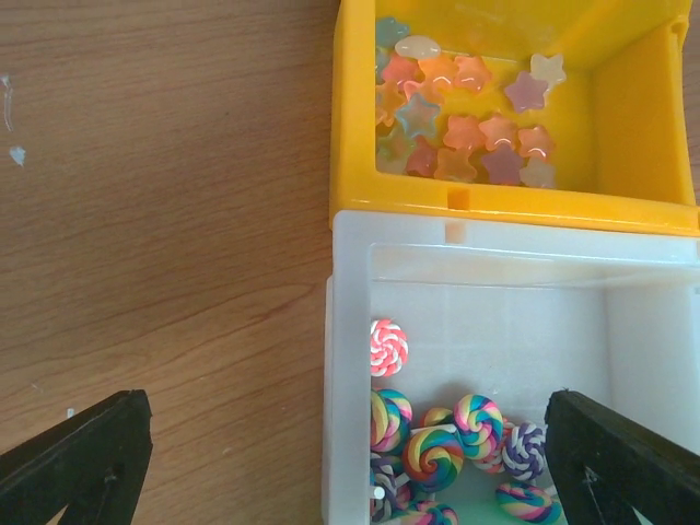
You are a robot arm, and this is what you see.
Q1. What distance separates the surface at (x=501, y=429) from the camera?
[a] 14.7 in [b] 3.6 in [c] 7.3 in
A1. [c] 7.3 in

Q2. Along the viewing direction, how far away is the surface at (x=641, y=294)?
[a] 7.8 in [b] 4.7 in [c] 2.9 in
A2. [a] 7.8 in

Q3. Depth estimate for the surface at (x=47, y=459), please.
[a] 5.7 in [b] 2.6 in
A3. [b] 2.6 in

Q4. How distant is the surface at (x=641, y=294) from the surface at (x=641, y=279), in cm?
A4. 2.0 cm.

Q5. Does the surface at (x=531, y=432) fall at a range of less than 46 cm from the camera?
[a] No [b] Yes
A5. [b] Yes

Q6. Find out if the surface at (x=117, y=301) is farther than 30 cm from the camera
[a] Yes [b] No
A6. [b] No

